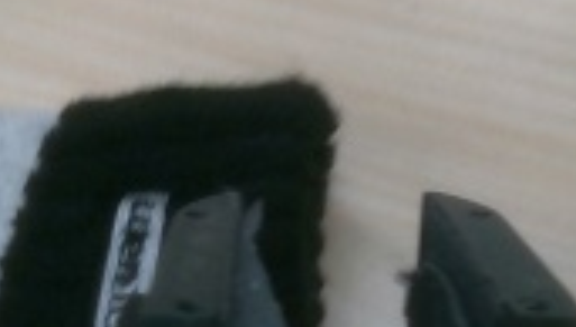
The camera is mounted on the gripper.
**Depth estimate for the black cuff seen at (193, 166), please.
a. 2.0 cm
b. 4.0 cm
c. 7.9 cm
d. 15.8 cm**
d. 15.8 cm

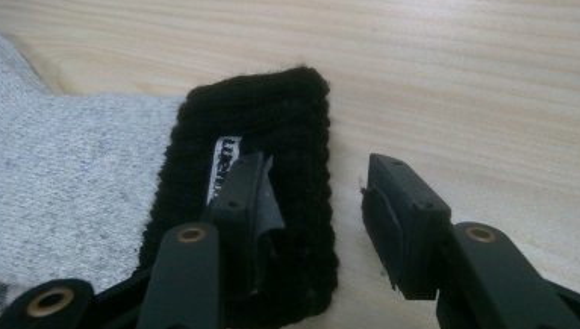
**Depth estimate for the spot at pixel (286, 8), please.
a. 18.1 cm
b. 10.4 cm
c. 31.4 cm
d. 54.5 cm**
a. 18.1 cm

